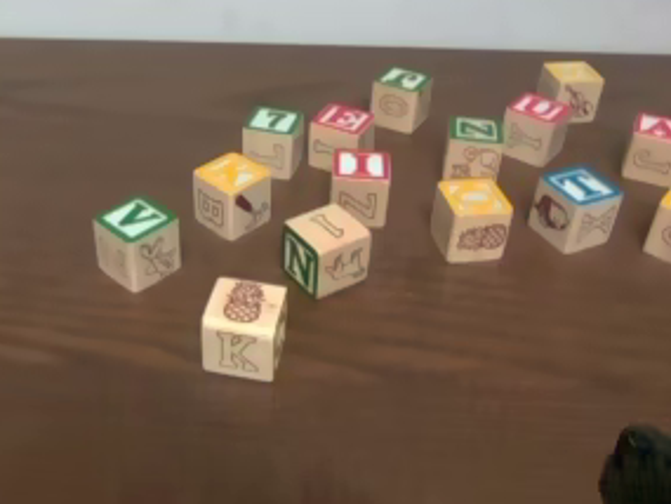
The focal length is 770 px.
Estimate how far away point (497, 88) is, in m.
0.54
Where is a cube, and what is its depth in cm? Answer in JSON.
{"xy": [326, 236], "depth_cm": 35.1}
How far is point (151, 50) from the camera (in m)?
0.60
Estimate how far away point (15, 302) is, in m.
0.36
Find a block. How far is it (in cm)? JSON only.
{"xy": [137, 234], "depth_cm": 35.4}
